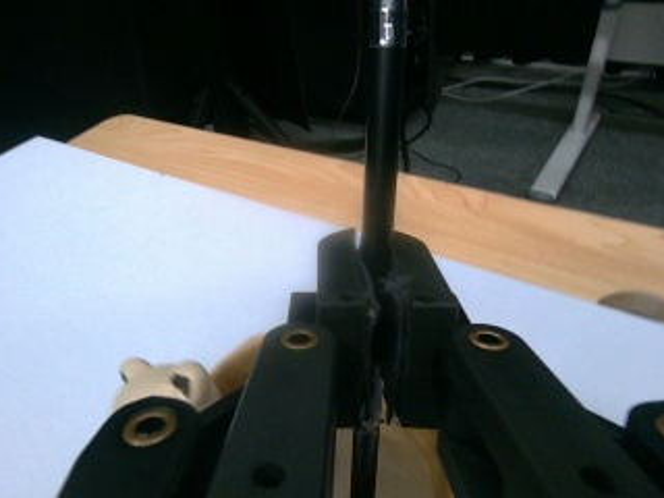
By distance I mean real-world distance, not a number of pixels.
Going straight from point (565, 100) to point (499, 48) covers thirty-nine centimetres.
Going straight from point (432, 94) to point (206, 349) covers one hundred sixty centimetres.
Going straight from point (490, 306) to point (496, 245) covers seven centimetres.
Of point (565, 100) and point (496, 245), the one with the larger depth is point (565, 100).
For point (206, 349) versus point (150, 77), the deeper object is point (150, 77).
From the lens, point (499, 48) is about one hundred eighty-seven centimetres away.
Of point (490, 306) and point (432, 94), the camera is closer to point (490, 306).
